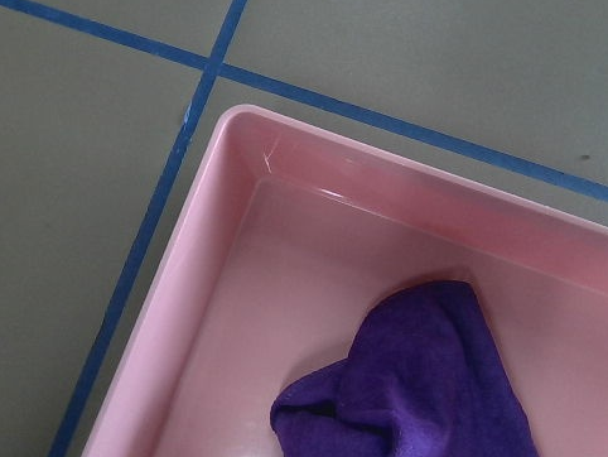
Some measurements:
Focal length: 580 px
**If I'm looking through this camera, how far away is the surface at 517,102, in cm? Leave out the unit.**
39.6

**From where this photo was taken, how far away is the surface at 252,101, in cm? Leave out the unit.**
40.3

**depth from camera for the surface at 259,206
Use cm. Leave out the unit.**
38.9

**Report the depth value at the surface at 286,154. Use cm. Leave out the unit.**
34.0

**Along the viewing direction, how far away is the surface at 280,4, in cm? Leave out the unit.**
41.2

